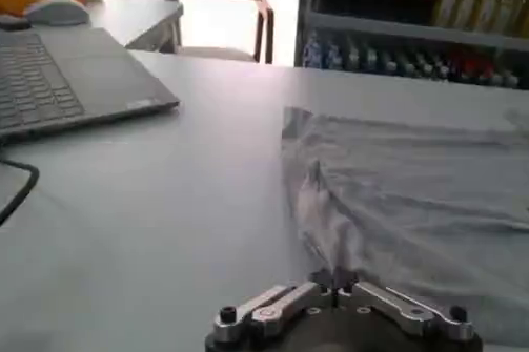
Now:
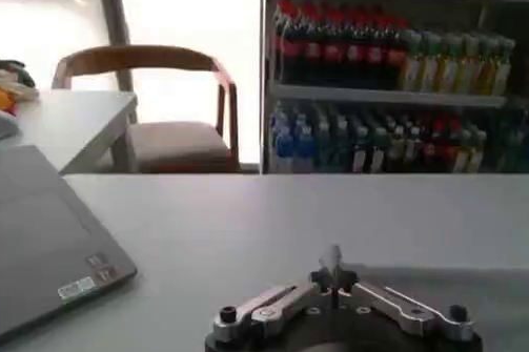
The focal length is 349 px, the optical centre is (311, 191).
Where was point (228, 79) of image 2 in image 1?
[267, 5]
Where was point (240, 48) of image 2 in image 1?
out of view
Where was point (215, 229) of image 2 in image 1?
[238, 92]
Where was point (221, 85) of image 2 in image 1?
[260, 12]
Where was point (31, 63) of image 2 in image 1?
out of view
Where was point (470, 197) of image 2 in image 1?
[460, 97]
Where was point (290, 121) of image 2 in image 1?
[323, 50]
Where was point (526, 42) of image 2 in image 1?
out of view
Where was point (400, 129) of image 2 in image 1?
[429, 67]
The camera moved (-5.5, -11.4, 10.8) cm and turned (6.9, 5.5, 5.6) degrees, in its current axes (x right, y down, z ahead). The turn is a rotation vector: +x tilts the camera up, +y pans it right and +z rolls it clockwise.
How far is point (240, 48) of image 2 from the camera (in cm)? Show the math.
In image 1: out of view, so can't triangulate
Depth ≈ 162.2 cm
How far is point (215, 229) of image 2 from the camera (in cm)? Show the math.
In image 1: (238, 92)
Lens distortion: small
With the camera's turn undone = (238, 92) rotated by (-6.9, -5.5, -5.6) degrees = (197, 143)
Disparity in y = 143 - 229 = -86 px
Pixels from centre = 143 - 191 = -48 px
Depth = (focal length · move down - pixels from centre · move ahead) / disparity = (349 · (-11.4) - (-48) · 10.8) / (-86) = (-3978.6 - (-518.4)) / (-86) = -3460.2 / (-86) = 40.2 cm
